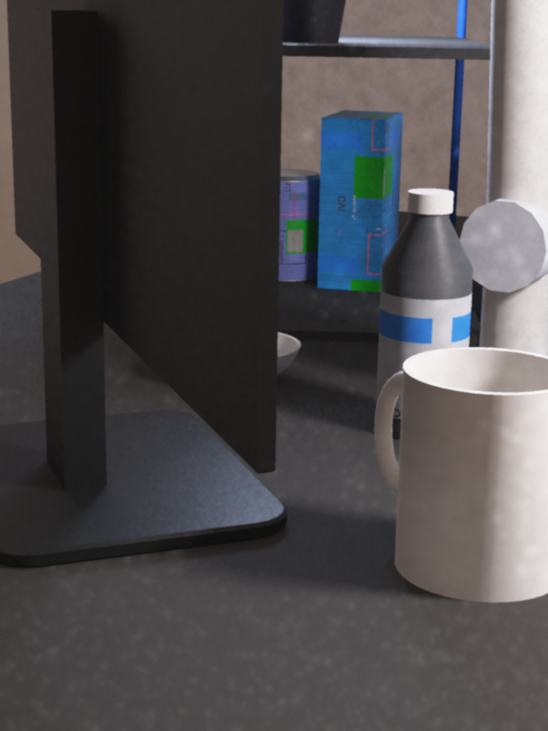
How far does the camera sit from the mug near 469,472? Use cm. 63.6 cm
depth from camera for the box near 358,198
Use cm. 128.8 cm
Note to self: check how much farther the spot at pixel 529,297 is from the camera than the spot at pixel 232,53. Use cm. 42.9 cm
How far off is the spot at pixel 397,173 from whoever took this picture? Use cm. 135.7 cm
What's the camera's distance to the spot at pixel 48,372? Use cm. 78.2 cm
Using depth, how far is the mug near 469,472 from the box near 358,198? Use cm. 68.8 cm
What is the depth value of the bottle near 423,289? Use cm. 86.0 cm
